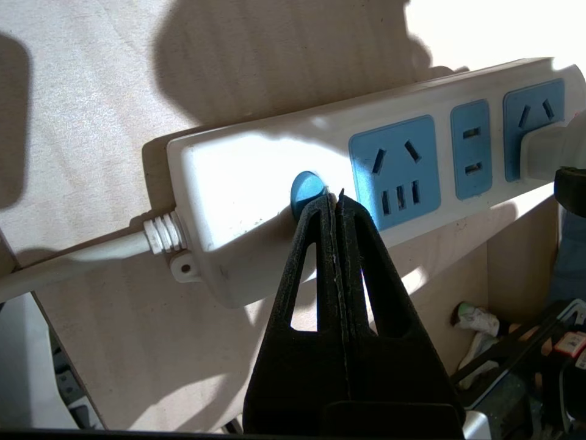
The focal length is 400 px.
[request] Depth to the spot at pixel 455,117, please.
[a] 18.4 inches
[b] 6.5 inches
[c] 9.2 inches
[d] 13.0 inches
[reply] [b] 6.5 inches
[request] Depth to the spot at pixel 358,153, please.
[a] 5.8 inches
[b] 3.0 inches
[reply] [a] 5.8 inches
[request] Depth to the spot at pixel 513,48, please.
[a] 9.0 inches
[b] 19.3 inches
[reply] [a] 9.0 inches
